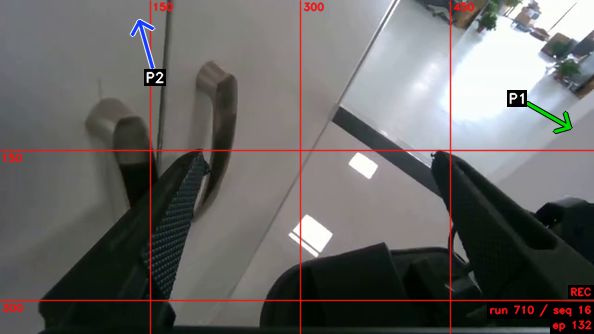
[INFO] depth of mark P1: 979 mm.
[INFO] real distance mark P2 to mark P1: 1298 mm.
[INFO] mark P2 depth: 67 mm.
